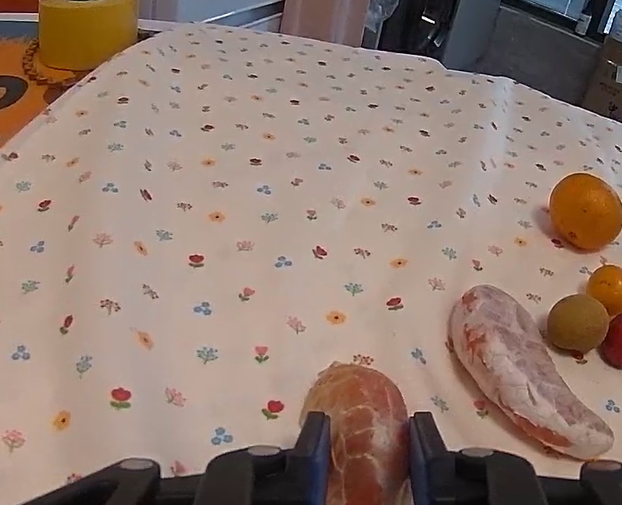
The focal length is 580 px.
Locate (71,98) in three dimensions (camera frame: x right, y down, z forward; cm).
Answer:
(-14.8, -9.5, 32.8)

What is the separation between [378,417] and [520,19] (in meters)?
2.84

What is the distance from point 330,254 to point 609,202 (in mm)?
157

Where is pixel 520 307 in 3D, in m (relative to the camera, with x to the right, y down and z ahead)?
(0.091, 0.024, 0.243)

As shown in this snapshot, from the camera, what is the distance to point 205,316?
22.6cm

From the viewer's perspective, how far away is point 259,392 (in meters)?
0.20

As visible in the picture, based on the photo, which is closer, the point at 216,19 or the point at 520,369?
the point at 520,369

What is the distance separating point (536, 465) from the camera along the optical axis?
191 mm

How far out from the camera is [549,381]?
20.2 cm

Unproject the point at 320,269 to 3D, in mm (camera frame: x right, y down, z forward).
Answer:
(4, 7, 258)

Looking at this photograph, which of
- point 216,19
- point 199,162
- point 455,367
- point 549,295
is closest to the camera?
point 455,367

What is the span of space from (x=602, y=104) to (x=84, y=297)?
2534mm

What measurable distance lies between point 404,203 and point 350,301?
8.7 cm

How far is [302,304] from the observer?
23.8 cm

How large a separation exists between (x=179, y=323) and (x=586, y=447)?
16.1 cm

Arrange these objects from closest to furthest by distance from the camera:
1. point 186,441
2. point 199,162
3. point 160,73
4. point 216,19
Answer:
point 186,441 < point 199,162 < point 160,73 < point 216,19

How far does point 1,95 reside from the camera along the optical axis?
1.173ft

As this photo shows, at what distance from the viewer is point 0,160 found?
0.28 m

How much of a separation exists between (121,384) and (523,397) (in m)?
0.14

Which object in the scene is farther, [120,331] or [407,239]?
[407,239]

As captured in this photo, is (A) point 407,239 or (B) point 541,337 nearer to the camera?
(B) point 541,337

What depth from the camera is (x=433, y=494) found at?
100mm

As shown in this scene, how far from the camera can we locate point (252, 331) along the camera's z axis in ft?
0.73
